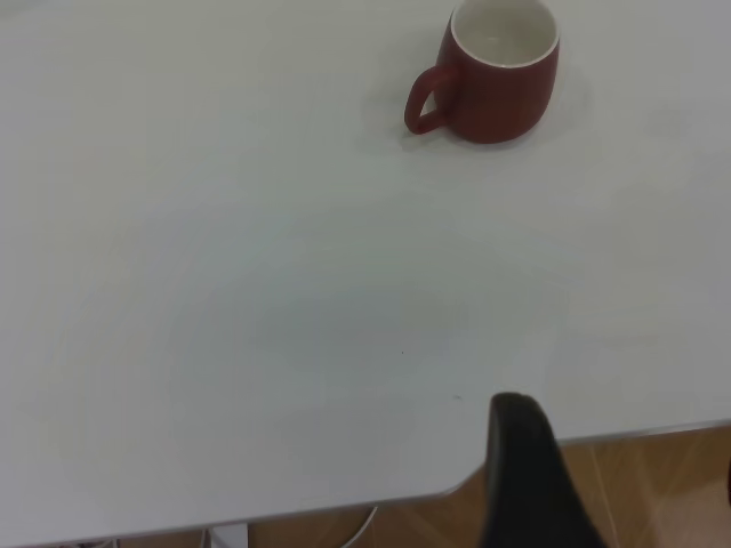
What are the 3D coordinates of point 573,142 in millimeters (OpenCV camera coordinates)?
(160, -112, 560)

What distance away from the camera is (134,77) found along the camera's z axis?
58.8 cm

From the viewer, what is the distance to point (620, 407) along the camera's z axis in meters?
0.470

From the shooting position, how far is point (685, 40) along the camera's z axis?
0.605 metres

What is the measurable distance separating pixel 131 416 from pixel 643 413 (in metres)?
0.339

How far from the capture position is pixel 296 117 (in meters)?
0.571

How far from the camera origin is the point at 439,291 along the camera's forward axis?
0.505 m

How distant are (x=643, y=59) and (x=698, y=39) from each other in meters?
0.056

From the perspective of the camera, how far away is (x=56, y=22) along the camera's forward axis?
614mm

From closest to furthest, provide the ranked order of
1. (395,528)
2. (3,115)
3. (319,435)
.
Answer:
(319,435), (3,115), (395,528)

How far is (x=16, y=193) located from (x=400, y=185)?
293 millimetres

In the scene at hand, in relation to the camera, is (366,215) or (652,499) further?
(652,499)

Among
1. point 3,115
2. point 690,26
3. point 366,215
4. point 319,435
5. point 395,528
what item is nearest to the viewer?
point 319,435

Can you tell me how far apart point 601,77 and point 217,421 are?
413mm

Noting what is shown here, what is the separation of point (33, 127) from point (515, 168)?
1.264 feet

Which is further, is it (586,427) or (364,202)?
(364,202)

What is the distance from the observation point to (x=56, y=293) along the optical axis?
0.505 meters

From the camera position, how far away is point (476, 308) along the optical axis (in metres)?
0.499

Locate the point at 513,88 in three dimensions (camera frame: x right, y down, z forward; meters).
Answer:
(0.100, -0.139, 0.504)

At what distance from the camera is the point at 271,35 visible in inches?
23.91

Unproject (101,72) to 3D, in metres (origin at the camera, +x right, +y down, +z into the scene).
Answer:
(-0.227, -0.176, 0.590)

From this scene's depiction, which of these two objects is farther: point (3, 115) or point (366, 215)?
point (3, 115)

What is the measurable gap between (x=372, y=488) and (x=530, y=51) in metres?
0.342
